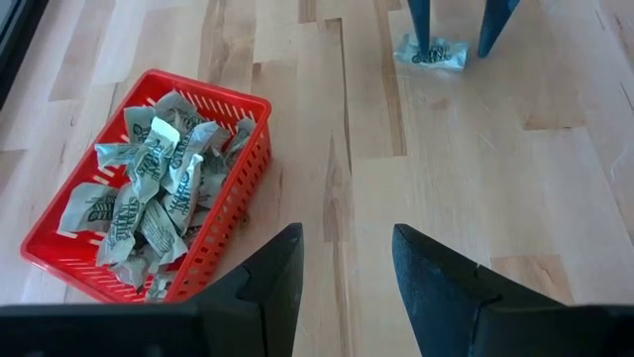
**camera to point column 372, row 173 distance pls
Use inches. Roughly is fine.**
10 inches

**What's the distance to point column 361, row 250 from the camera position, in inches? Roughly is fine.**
9 inches

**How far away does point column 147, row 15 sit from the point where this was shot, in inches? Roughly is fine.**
14 inches

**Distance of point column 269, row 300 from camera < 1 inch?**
no

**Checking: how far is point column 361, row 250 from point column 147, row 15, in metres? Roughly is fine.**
0.35 metres

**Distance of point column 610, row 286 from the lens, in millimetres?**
193 millimetres

